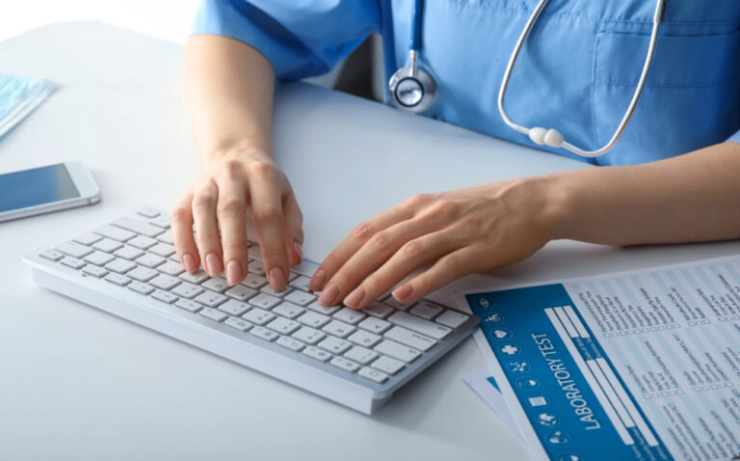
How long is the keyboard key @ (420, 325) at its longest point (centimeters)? 4 cm.
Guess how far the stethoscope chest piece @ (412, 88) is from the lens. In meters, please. 1.01 m.
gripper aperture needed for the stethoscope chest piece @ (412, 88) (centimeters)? 4 cm.
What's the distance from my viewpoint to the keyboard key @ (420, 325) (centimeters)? 73 cm.
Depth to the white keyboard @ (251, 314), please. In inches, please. 29 in.
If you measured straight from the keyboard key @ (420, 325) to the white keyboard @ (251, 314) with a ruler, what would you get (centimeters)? 11 cm.
